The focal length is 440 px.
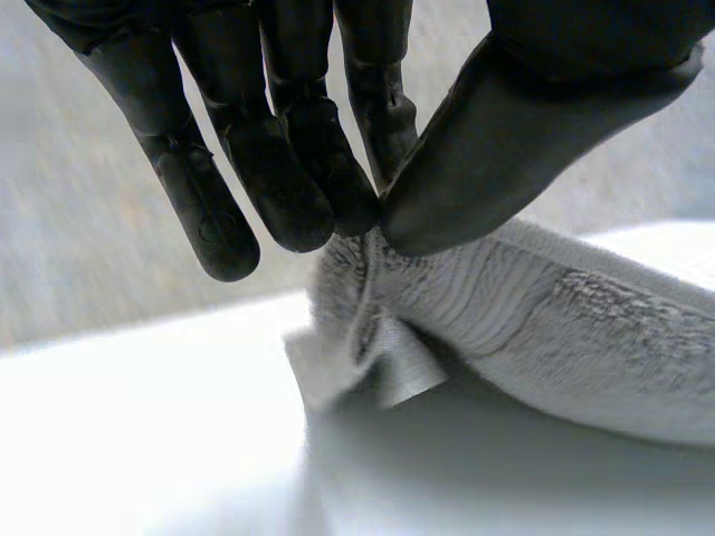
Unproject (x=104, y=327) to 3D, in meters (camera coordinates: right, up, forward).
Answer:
(-0.330, -0.073, 0.566)

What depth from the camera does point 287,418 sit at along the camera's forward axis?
0.341 meters

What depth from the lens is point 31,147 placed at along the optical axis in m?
0.498

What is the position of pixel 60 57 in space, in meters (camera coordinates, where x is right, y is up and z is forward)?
(-0.334, 0.241, 0.487)

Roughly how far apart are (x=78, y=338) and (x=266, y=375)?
0.303 meters

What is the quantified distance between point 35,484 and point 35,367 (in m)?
0.239

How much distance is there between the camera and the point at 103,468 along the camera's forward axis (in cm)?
29.9

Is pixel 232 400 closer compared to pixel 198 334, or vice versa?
pixel 232 400

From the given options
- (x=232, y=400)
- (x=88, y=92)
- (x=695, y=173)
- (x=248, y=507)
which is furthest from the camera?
(x=695, y=173)

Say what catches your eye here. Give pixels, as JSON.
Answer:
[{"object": "towel", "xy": [558, 323]}]

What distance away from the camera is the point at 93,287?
1.809 feet

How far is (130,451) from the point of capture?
31.6 cm

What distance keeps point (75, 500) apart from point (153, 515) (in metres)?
0.060

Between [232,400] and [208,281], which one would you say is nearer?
[232,400]

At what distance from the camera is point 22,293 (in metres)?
0.527

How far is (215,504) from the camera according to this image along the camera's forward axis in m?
0.259

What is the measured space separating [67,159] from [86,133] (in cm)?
3.8

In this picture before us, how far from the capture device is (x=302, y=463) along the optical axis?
28.8 cm
